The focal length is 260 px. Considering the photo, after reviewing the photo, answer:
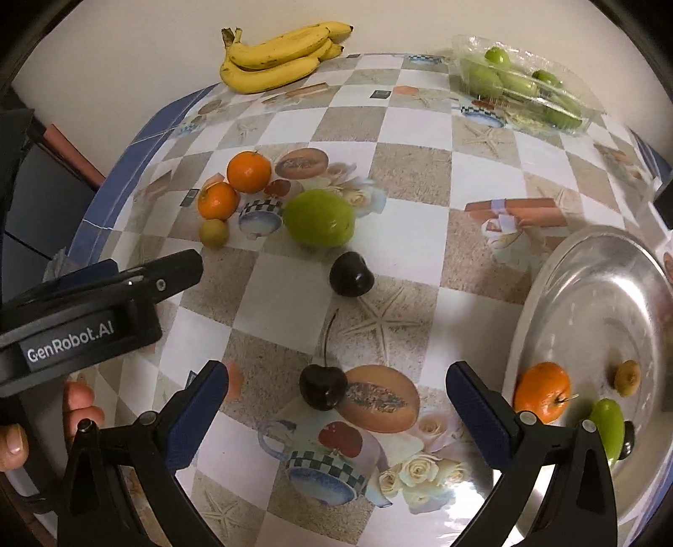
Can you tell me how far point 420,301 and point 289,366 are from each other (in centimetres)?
9.3

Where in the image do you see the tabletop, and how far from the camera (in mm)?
(420, 176), 181 mm

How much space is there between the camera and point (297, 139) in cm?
22.9

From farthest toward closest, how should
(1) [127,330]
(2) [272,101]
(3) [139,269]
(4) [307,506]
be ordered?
(2) [272,101], (4) [307,506], (3) [139,269], (1) [127,330]

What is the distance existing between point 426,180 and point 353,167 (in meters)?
0.062

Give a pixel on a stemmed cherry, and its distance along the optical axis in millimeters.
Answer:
[322, 390], 133 millimeters

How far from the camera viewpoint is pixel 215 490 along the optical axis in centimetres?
13.8

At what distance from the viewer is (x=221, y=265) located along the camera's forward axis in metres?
0.200

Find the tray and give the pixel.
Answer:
(589, 294)

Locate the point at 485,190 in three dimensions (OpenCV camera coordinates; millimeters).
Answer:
(116, -76, 165)

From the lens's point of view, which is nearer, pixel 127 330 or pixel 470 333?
pixel 127 330

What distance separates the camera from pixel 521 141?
171 mm

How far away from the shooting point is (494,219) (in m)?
0.157

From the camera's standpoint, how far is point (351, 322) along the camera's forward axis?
0.160m

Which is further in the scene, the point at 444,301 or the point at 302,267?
the point at 302,267

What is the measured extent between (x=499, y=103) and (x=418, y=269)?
0.241 metres

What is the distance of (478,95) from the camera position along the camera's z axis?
198 millimetres

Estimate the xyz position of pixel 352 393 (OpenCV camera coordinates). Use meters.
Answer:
(0.010, 0.062, 0.146)

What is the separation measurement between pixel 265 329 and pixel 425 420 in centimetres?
12.0

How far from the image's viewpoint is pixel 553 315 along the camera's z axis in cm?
12.4
